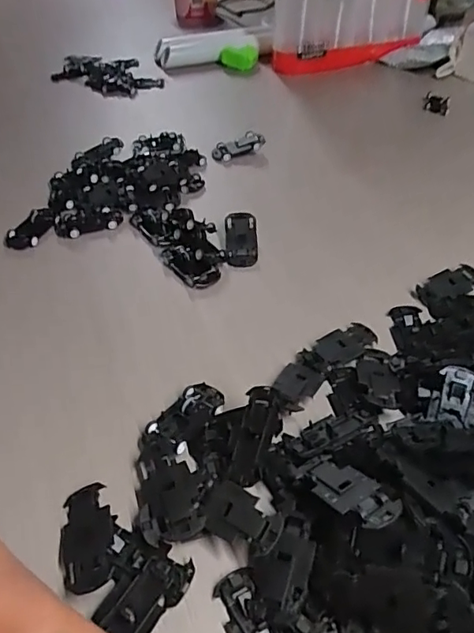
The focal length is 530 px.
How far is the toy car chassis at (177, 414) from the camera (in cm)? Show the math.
Edges: (141, 449), (210, 385)
Actual size: about 6.3 cm
Apparent size = sqrt((210 - 141)^2 + (449 - 385)^2) = 94 px
Distance = focal length * actual size / apparent size = 530 * 6.3 / 94 = 35.5 cm
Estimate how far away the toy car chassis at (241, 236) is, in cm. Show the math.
Edges: (241, 212), (241, 267)
Actual size: about 5.3 cm
Apparent size = 267 - 212 = 55 px
Distance = focal length * actual size / apparent size = 530 * 5.3 / 55 = 51.1 cm
